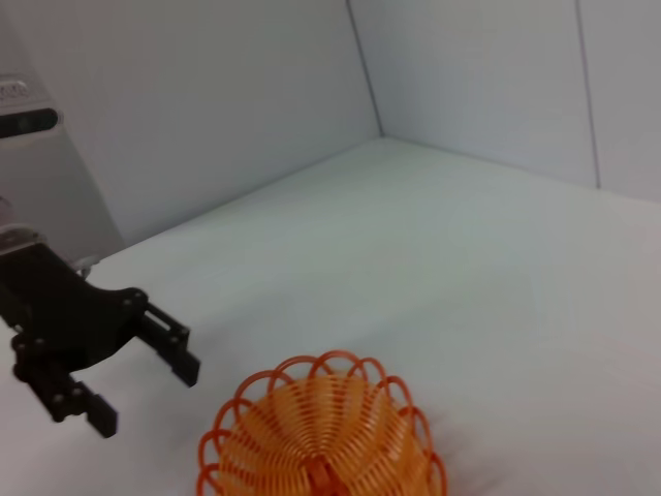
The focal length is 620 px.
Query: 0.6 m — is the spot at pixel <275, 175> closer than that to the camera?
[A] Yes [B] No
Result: [B]
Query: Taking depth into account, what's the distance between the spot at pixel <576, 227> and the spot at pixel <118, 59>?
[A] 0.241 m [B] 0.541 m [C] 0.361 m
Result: [B]
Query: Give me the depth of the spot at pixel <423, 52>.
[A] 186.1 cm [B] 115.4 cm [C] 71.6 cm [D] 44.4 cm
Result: [C]
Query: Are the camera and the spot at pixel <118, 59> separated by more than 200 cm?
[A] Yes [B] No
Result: [B]
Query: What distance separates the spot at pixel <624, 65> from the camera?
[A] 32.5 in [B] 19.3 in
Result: [B]
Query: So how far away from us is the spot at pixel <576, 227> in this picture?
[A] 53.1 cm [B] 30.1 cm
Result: [A]
